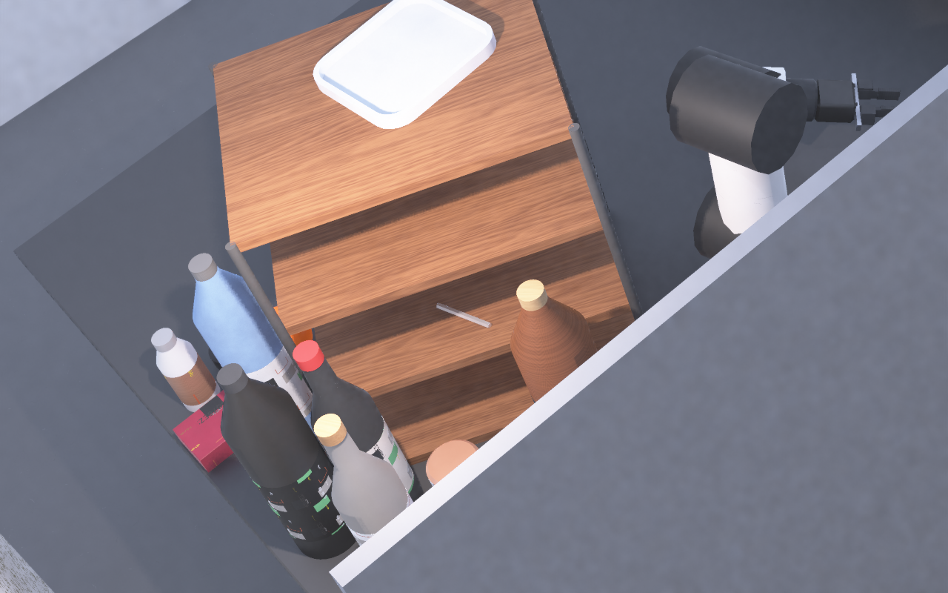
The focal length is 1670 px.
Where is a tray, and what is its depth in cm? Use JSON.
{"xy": [404, 60], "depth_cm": 186.5}
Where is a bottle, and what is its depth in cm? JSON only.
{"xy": [283, 461], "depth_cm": 186.7}
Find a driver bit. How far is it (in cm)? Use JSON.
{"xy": [464, 315], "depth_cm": 197.6}
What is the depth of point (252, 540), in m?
3.08
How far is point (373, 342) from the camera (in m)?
2.00
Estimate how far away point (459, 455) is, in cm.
189.3
